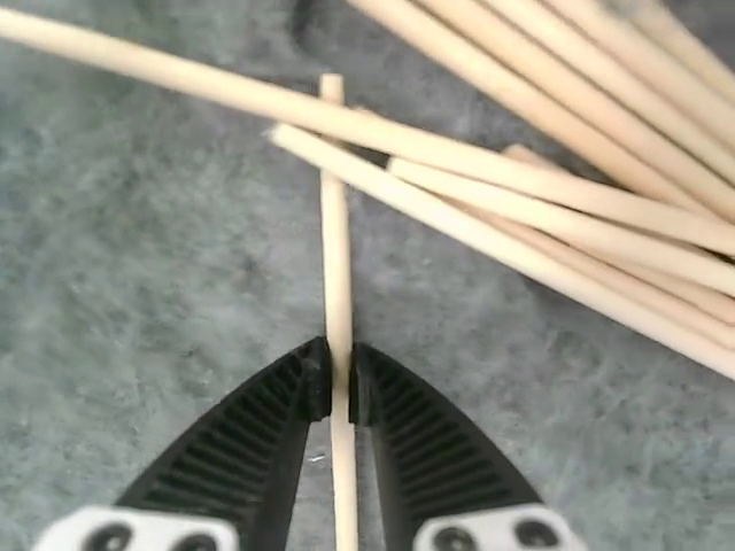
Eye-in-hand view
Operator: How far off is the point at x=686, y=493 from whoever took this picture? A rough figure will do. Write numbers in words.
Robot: one hundred forty-one millimetres
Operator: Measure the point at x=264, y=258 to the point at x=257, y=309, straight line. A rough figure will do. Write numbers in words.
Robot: thirteen millimetres
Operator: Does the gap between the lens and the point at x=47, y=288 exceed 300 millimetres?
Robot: no
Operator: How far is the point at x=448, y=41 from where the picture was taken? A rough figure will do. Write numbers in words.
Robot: one hundred five millimetres
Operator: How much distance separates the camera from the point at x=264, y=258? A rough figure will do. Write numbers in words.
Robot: one hundred twenty-one millimetres
